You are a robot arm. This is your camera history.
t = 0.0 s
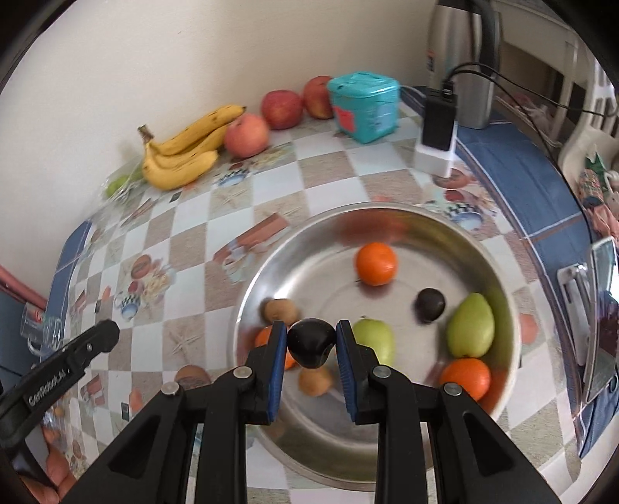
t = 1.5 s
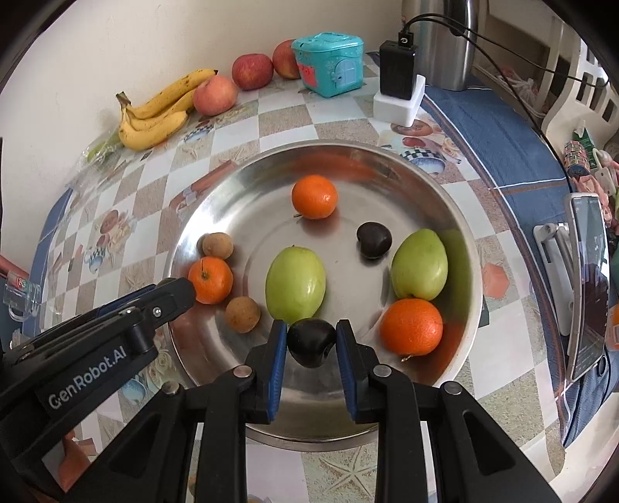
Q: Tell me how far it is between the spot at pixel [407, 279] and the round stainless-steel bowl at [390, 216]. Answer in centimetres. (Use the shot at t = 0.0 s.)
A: 5.7
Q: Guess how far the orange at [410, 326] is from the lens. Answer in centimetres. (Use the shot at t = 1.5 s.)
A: 12.0
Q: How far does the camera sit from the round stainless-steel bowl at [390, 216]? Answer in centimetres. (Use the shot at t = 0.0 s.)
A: 20.0
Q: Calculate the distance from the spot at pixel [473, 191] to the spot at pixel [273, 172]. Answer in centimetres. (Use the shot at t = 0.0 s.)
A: 25.6
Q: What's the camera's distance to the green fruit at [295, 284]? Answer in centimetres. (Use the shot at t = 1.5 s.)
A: 14.0
